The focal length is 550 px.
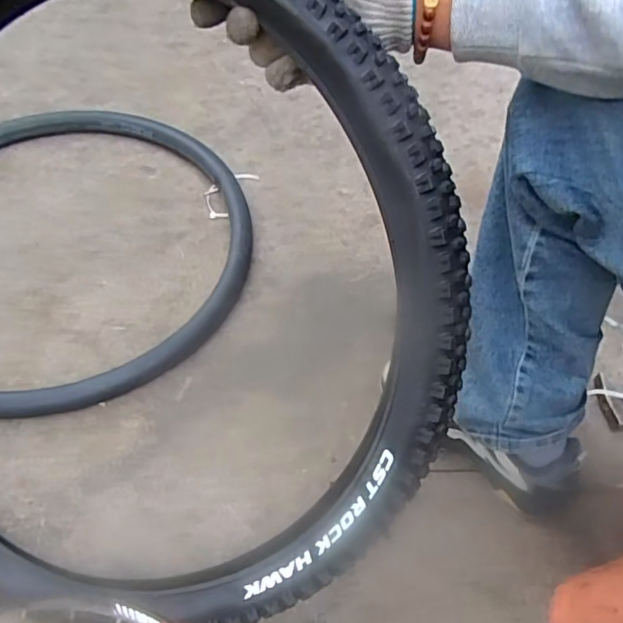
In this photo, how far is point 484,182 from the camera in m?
1.085

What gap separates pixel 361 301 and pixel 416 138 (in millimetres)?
460

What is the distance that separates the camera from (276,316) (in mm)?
869

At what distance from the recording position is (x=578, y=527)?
68.8 centimetres

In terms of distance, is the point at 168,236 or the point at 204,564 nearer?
the point at 204,564

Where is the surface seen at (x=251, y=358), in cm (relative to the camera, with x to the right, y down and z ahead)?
(-8.8, 7.4, 82.0)

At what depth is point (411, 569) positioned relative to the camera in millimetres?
649

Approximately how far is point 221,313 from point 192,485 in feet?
0.894

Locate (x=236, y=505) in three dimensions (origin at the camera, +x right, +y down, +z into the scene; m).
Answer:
(-0.096, 0.253, 0.688)

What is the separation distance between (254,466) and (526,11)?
1.866ft

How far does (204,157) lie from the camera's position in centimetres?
106.2

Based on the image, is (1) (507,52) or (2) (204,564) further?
(2) (204,564)

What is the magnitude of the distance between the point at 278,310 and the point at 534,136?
0.481m

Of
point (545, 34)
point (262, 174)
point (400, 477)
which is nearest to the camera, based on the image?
point (545, 34)

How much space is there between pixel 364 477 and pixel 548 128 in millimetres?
349

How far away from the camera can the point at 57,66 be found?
1235mm

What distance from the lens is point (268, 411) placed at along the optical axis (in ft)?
2.532

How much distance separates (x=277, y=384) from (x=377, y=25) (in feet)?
1.567

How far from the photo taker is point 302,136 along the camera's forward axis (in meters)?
1.148

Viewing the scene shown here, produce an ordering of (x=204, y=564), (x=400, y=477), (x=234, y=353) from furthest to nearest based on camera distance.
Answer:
1. (x=234, y=353)
2. (x=204, y=564)
3. (x=400, y=477)

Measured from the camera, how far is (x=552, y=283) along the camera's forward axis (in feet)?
1.800

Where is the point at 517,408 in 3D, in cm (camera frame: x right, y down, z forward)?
(23.3, 11.2, 61.4)

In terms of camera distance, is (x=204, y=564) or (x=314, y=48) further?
(x=204, y=564)
